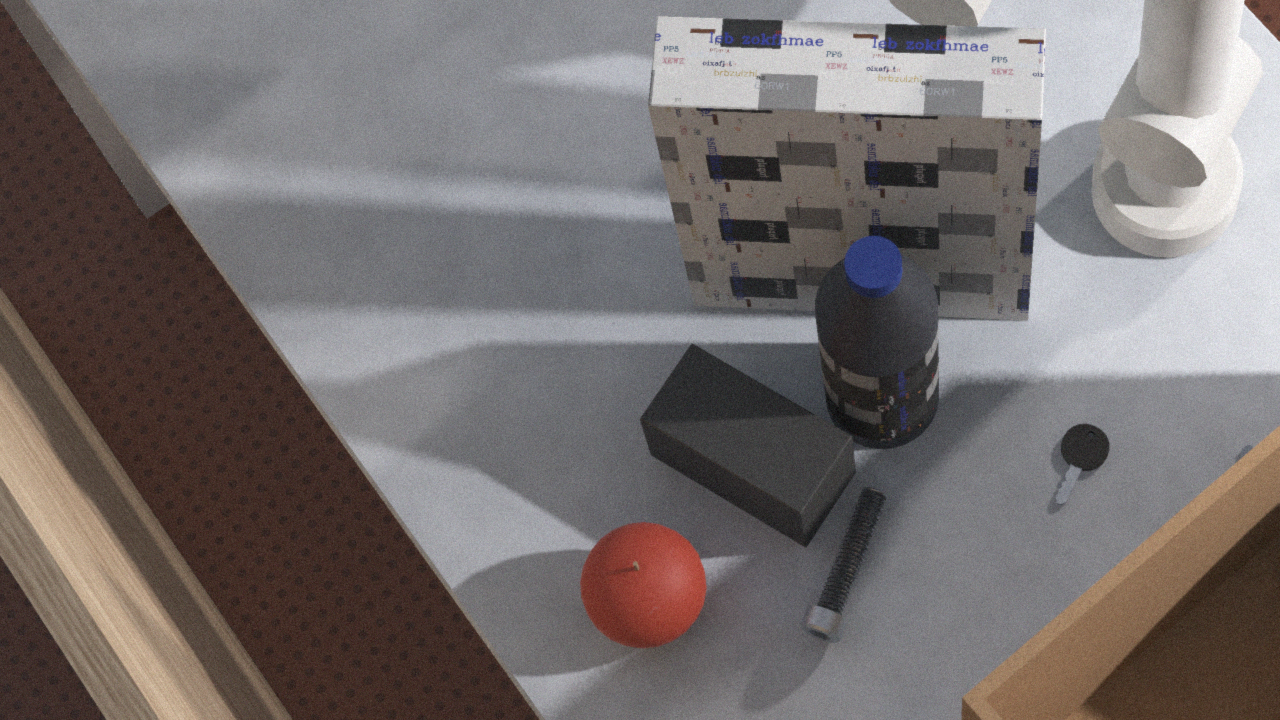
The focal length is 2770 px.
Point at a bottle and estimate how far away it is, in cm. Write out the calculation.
Pixel: (879, 344)
Endpoints: (819, 344), (938, 340)
Span in pixels = sqrt((938 - 819)^2 + (344 - 340)^2) = 119 px
Actual span: about 6.5 cm
Depth = focal length * actual span / span in pixels = 2770 * 6.5 / 119 = 151.3 cm
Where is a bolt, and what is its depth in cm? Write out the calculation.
Pixel: (844, 570)
Endpoints: (818, 638), (875, 489)
Span in pixels = sqrt((875 - 818)^2 + (638 - 489)^2) = 160 px
Actual span: about 9.4 cm
Depth = focal length * actual span / span in pixels = 2770 * 9.4 / 160 = 162.7 cm
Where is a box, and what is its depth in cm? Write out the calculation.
Pixel: (850, 155)
Endpoints: (660, 157), (1037, 174)
Span in pixels = sqrt((1037 - 660)^2 + (174 - 157)^2) = 377 px
Actual span: about 19.9 cm
Depth = focal length * actual span / span in pixels = 2770 * 19.9 / 377 = 146.2 cm
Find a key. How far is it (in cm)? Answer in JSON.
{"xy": [1081, 455], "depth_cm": 160.7}
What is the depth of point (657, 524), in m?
1.574
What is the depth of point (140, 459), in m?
2.367
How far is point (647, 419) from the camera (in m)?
1.577
